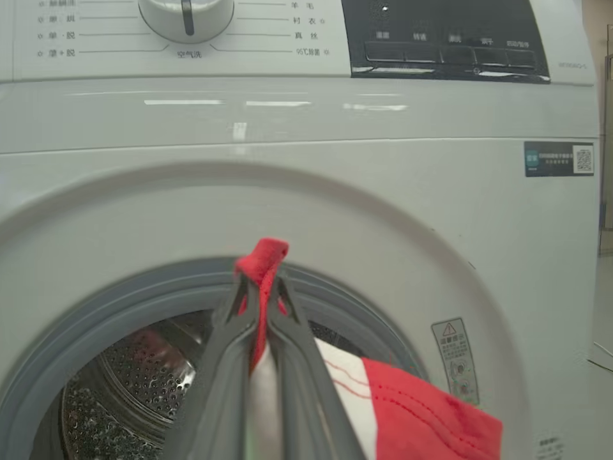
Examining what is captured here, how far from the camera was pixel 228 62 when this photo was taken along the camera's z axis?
0.596ft

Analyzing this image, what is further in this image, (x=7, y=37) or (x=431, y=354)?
(x=431, y=354)

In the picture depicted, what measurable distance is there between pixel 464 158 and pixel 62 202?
24.9cm

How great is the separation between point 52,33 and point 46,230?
0.112 metres

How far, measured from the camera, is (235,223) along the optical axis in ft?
0.625

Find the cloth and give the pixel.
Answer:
(420, 415)

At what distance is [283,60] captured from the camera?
0.625 ft

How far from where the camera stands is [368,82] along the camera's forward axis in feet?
0.668

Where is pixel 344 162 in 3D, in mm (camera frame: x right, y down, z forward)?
(23, -41, 200)

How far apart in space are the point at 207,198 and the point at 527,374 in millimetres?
264

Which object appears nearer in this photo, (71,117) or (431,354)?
(71,117)

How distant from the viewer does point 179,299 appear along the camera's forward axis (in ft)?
0.598

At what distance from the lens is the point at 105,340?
172mm

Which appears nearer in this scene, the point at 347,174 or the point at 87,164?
the point at 87,164

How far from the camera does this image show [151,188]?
0.173 m

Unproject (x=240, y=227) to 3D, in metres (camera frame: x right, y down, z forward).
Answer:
(-0.042, 0.000, 0.191)

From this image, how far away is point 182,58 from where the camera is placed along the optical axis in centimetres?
17.5

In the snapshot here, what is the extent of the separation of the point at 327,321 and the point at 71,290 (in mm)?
162
